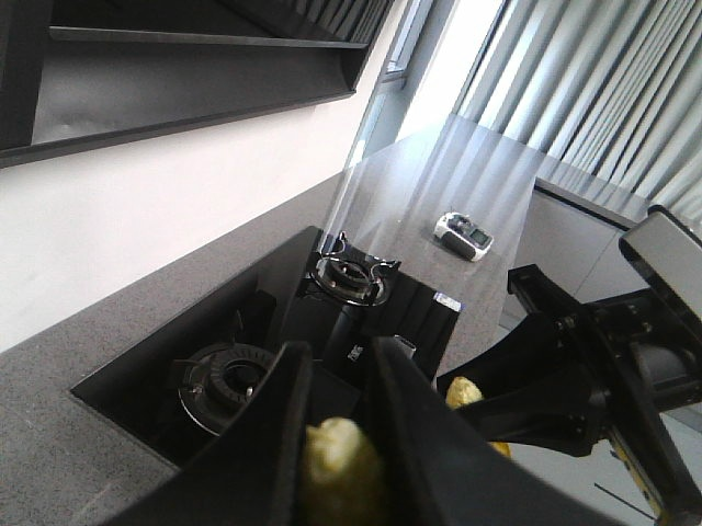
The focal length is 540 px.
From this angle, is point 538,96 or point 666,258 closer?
point 666,258

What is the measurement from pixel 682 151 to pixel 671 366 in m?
3.331

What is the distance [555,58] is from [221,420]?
3105mm

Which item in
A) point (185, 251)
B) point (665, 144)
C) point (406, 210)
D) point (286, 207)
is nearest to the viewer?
point (185, 251)

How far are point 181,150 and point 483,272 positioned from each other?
2.789ft

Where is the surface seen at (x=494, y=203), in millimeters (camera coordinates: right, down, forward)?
(563, -128, 1956)

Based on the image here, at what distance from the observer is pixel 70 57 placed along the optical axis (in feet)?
1.561

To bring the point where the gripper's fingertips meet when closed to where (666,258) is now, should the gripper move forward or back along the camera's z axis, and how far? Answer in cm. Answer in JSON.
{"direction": "forward", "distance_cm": 13.2}

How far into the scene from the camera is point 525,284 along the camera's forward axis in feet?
1.150

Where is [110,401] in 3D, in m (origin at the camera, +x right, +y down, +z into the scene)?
(-0.278, 0.198, 0.659)

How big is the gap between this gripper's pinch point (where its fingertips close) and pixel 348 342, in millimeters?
809

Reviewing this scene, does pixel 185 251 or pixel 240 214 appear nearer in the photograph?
pixel 185 251

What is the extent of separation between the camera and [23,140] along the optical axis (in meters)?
0.450

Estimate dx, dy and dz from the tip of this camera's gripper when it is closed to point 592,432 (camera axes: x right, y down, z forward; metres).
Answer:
(0.127, 0.067, 0.152)

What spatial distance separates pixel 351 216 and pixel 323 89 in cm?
41.3

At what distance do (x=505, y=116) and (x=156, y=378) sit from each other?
308.6 centimetres

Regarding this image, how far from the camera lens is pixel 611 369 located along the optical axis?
0.274m

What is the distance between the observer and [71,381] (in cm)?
66.5

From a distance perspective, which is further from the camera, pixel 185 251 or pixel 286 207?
pixel 286 207

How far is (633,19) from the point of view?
2913 millimetres

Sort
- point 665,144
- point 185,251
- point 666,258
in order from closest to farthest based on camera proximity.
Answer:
point 666,258, point 185,251, point 665,144

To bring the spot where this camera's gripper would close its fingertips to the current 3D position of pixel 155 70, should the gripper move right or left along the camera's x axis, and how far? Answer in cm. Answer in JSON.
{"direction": "left", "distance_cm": 20.1}

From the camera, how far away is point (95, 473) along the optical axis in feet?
1.914

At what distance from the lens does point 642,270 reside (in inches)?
10.76

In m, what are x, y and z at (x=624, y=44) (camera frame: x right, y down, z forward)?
(1.564, -1.065, 2.971)

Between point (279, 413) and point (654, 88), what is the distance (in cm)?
347.3

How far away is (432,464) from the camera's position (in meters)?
0.070
